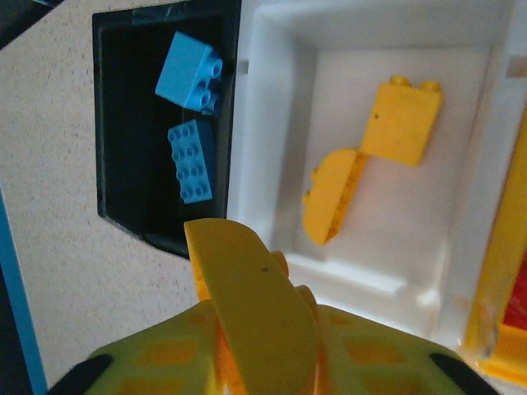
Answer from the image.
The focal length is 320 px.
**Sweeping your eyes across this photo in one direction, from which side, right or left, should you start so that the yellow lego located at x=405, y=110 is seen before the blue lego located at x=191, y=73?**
Right.

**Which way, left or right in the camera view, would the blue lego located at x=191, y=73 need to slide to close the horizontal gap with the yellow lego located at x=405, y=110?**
Right.

